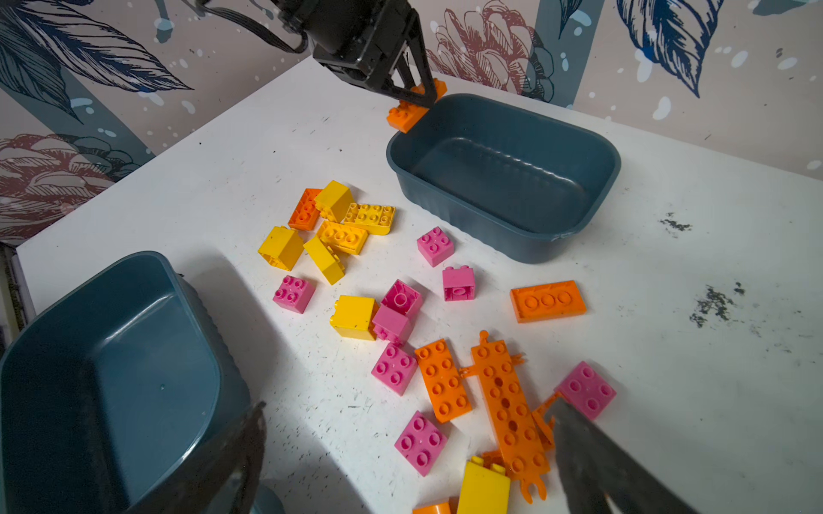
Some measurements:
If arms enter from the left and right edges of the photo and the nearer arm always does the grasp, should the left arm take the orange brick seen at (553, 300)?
no
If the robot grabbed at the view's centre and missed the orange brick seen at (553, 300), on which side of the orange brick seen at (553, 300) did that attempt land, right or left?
left
